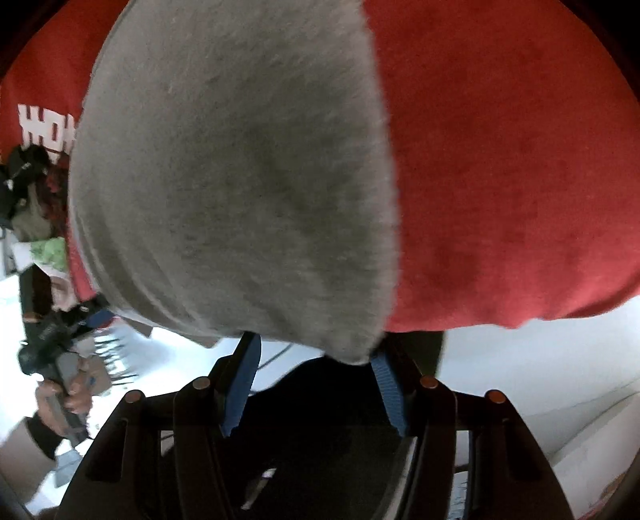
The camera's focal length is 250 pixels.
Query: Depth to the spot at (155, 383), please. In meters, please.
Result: It's 2.115 m away.
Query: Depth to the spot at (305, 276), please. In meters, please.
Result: It's 0.071 m away.
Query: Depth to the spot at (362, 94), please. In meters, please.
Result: It's 0.039 m away.
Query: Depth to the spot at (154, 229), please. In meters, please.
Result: It's 0.080 m away.
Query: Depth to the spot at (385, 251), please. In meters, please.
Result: It's 0.060 m away.
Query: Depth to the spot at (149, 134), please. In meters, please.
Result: It's 0.057 m away.
